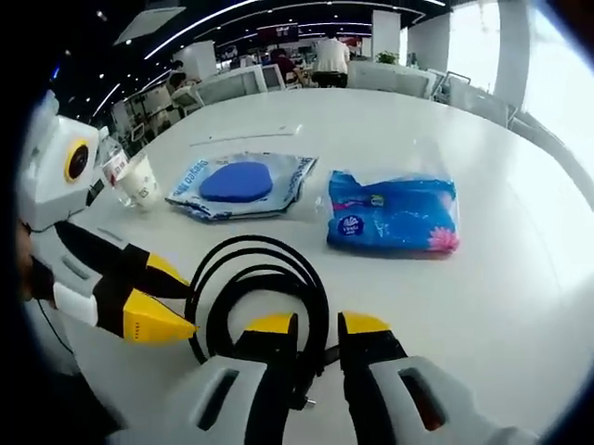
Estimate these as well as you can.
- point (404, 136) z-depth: 35.3 centimetres
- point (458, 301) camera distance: 13.7 centimetres
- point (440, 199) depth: 16.5 centimetres
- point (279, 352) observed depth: 7.0 centimetres
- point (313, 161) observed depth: 25.6 centimetres
